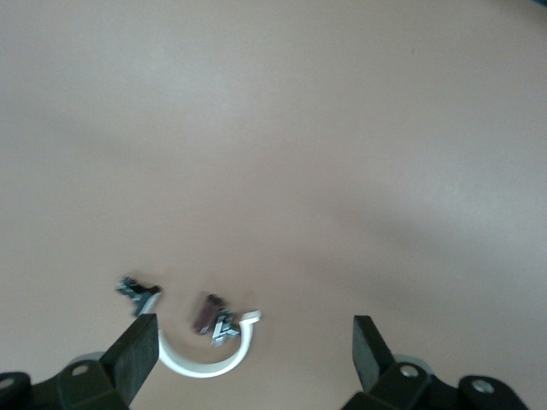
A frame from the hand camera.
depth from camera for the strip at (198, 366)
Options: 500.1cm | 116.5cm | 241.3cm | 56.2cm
56.2cm
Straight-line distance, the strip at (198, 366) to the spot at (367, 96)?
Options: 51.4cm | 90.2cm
51.4cm
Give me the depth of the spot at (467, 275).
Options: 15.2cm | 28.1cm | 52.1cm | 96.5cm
52.1cm
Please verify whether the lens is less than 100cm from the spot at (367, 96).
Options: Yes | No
Yes
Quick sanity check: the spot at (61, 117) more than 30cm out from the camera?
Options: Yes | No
Yes
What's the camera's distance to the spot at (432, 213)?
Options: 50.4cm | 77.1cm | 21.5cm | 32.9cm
50.4cm
